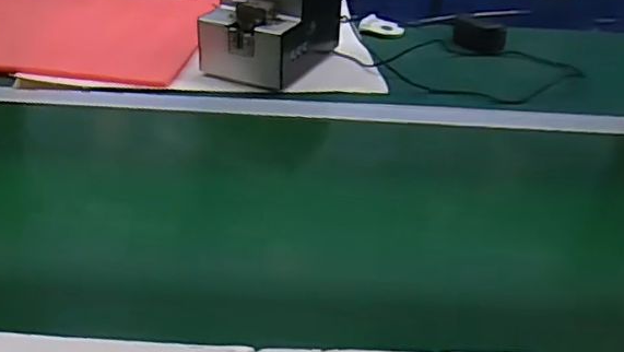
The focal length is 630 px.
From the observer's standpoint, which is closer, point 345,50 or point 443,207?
point 345,50

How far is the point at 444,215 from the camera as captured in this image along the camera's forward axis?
47.39 inches

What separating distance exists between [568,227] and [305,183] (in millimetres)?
489

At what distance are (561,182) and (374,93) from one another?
41.0 centimetres

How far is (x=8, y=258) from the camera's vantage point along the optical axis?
126.6 cm

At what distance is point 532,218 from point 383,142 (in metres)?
0.301

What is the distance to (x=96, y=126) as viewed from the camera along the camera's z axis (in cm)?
125.0

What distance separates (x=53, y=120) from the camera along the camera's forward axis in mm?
1222

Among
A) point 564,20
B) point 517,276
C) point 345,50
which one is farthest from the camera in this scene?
point 564,20

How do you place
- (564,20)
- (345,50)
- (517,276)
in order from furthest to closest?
(564,20) → (517,276) → (345,50)

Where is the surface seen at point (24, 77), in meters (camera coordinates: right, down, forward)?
(-0.372, -0.128, 0.786)

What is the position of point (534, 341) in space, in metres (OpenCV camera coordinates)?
(0.362, 0.270, 1.080)

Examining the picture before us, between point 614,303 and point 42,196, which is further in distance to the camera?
point 42,196

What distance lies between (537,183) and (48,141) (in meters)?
0.920

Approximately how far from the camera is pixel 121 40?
3.735 ft

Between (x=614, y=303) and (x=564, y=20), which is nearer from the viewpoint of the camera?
(x=614, y=303)

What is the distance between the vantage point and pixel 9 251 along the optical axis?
1263 millimetres

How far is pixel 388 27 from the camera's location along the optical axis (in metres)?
1.034

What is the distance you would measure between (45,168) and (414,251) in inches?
29.82

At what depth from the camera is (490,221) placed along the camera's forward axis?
3.773ft

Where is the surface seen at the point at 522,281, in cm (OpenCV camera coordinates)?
(35.4, 17.7, 111.0)

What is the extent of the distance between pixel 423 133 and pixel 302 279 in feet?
1.263

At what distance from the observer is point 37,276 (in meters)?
1.292
